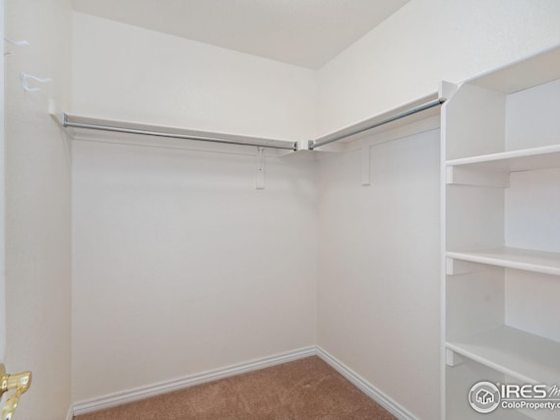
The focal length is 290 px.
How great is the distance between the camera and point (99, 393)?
6.21ft

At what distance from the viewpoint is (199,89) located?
2.19 meters

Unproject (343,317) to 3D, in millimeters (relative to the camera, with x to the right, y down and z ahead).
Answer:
(516, 868, 2339)

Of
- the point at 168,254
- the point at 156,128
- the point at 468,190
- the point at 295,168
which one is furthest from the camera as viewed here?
the point at 295,168

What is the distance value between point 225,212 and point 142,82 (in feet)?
3.61

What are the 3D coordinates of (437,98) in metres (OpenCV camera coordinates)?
(0.70, -0.49, 1.29)

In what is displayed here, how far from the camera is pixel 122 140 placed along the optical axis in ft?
6.36

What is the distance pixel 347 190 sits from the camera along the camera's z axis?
2286 mm

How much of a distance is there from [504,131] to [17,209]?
195 centimetres

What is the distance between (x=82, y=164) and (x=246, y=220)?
3.91ft

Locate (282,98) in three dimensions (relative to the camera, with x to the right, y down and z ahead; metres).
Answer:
(0.02, -0.97, 2.51)

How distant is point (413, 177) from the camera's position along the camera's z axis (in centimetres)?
178

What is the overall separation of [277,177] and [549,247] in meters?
1.75

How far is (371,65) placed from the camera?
2.04 meters

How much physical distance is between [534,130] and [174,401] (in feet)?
8.39

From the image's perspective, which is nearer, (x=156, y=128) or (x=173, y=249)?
(x=156, y=128)

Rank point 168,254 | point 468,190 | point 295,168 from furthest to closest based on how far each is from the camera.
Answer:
point 295,168
point 168,254
point 468,190

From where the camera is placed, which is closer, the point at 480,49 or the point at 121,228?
the point at 480,49

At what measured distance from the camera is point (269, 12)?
1845 mm

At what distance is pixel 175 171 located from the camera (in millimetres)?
2099

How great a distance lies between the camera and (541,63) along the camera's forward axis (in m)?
1.03

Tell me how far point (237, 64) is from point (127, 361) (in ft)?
7.75

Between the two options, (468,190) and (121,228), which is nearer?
(468,190)
